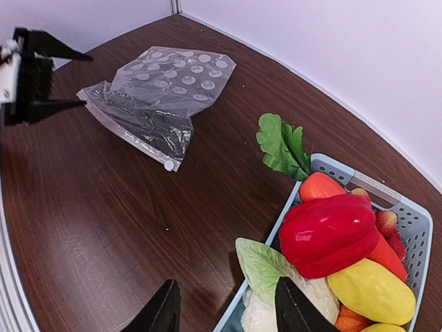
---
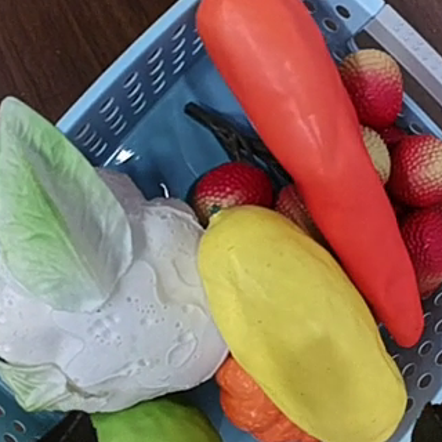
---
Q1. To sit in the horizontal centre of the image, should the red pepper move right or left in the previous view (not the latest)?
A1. left

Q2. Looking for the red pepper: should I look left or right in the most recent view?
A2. right

